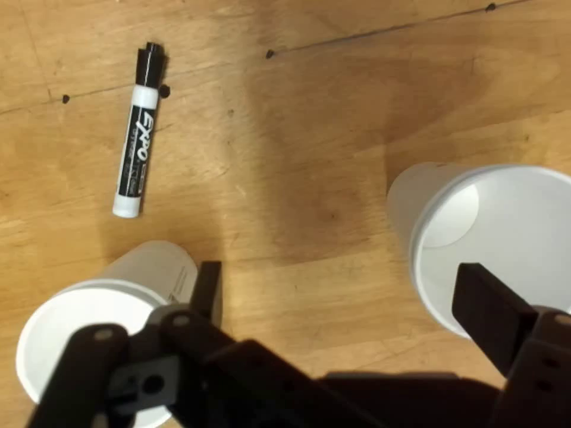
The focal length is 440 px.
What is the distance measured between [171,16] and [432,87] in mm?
182

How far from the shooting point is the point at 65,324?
0.23 metres

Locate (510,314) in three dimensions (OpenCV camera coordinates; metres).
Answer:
(0.065, 0.029, 0.131)

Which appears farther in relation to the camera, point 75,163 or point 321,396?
point 75,163

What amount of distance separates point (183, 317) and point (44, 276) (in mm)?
277

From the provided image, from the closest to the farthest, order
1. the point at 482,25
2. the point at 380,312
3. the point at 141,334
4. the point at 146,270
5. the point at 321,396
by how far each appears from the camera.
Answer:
the point at 321,396, the point at 141,334, the point at 146,270, the point at 482,25, the point at 380,312

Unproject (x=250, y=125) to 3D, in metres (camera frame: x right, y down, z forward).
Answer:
(-0.025, -0.063, 0.308)

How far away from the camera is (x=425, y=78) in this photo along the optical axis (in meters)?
0.30

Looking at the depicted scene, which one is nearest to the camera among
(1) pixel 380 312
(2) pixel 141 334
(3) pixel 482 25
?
(2) pixel 141 334

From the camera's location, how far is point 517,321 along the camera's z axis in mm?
128

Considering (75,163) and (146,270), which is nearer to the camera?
(146,270)

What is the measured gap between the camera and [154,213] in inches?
12.72

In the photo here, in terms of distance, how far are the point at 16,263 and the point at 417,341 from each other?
12.75 inches

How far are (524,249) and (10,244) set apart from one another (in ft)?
1.17

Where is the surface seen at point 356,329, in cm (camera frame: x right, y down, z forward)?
(5.6, 9.2, 35.1)

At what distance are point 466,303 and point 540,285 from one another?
11.0 cm

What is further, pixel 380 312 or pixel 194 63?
pixel 380 312

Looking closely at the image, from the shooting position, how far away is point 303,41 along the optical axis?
0.965 ft

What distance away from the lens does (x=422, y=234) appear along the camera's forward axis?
21.2cm

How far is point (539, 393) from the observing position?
0.279 feet

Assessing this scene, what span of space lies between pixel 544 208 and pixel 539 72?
0.379 feet

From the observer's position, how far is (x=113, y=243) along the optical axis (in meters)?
0.33

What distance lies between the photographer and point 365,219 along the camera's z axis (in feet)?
1.07
